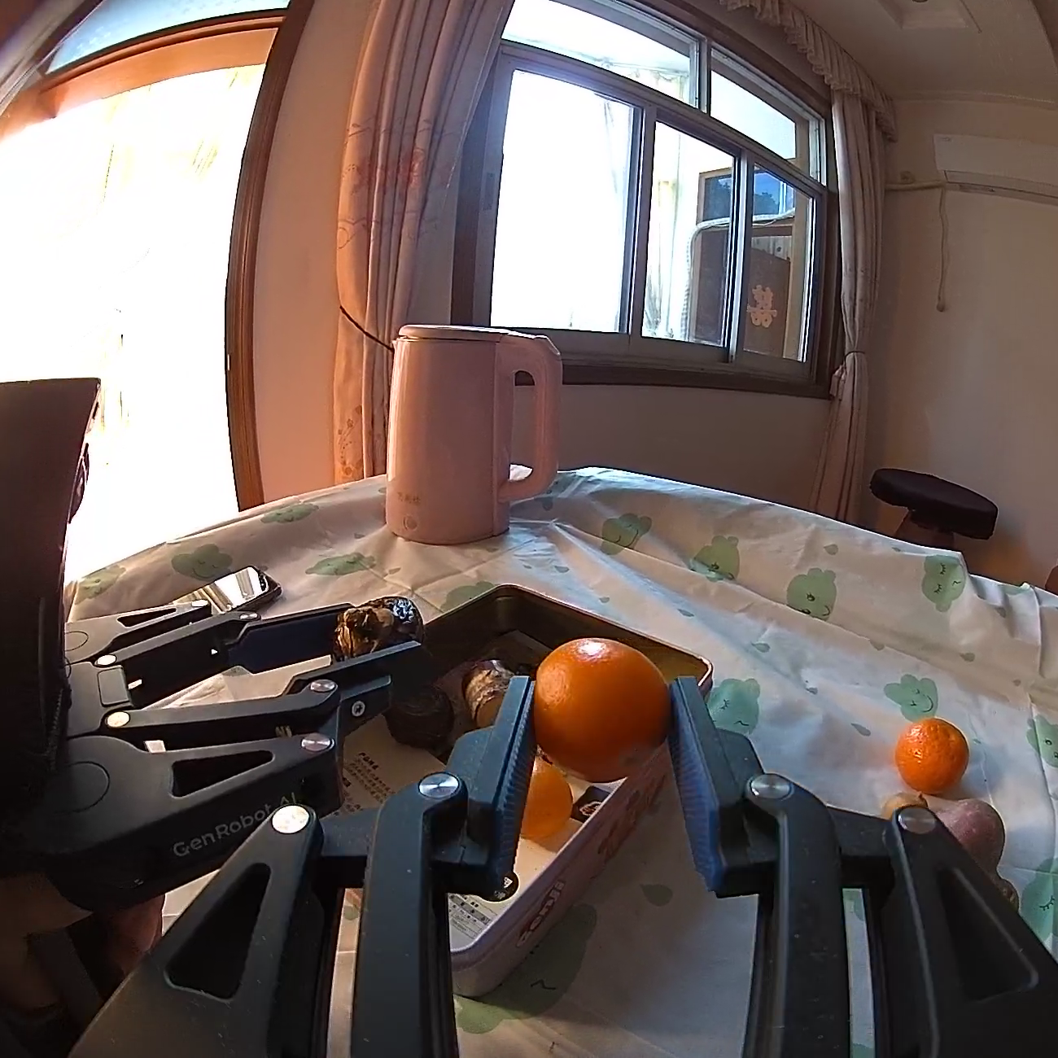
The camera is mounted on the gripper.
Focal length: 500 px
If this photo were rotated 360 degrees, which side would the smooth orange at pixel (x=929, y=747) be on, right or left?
Right
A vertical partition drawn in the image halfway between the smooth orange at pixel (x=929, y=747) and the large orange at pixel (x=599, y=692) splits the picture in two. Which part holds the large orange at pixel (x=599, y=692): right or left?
Left
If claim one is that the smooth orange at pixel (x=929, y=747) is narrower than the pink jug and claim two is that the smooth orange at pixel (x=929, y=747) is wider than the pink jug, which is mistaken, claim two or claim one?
Claim two
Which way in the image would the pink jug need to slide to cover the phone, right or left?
Left
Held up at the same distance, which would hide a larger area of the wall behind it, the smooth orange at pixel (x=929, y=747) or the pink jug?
The pink jug
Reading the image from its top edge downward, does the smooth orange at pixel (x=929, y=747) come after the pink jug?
Yes
